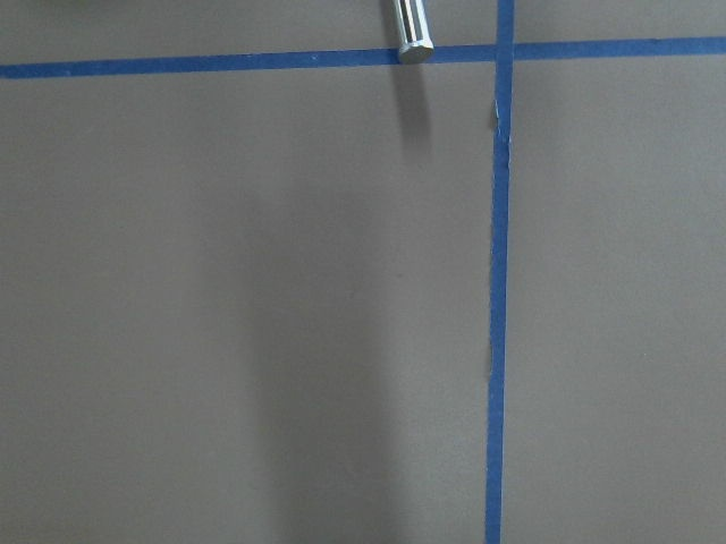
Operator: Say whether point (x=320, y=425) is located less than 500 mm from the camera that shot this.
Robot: yes
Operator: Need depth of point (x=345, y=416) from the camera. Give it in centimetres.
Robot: 34.7 cm
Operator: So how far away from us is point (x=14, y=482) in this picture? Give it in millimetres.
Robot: 380 mm
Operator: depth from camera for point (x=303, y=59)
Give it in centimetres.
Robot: 33.3 cm
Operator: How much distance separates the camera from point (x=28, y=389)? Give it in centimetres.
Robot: 37.4 cm
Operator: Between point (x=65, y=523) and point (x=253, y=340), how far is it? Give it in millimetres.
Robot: 198 mm
